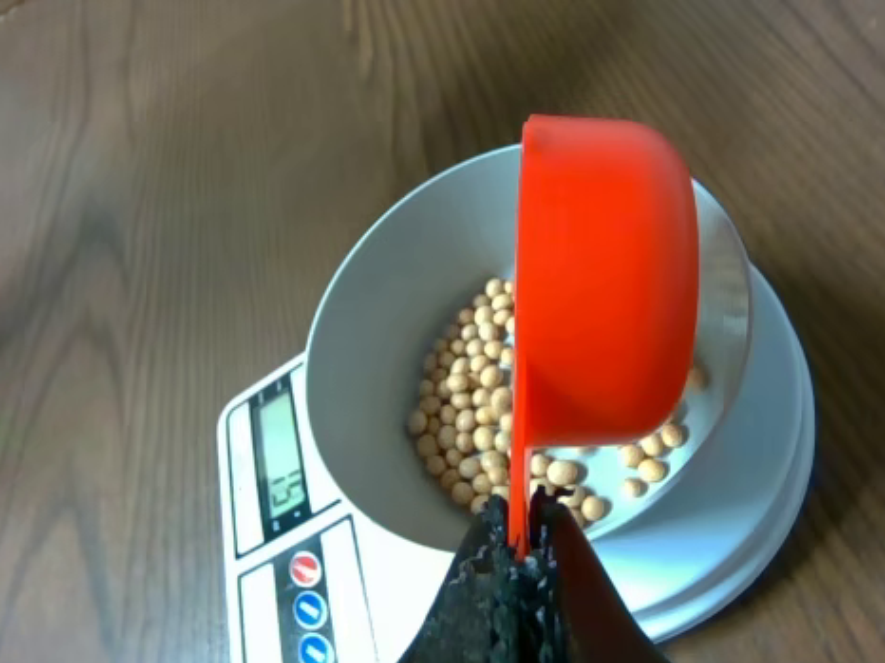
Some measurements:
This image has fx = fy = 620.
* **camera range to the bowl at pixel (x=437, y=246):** 7.9 inches.
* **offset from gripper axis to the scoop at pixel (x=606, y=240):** Right: 0.6 inches, up: 1.8 inches.
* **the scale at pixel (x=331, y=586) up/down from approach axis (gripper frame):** Down: 3.7 inches.
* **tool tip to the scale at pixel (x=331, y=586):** 5.5 inches.
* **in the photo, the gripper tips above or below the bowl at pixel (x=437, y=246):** Below.
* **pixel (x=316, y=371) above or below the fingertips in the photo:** Above.
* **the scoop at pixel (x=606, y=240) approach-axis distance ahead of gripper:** 0.9 inches.
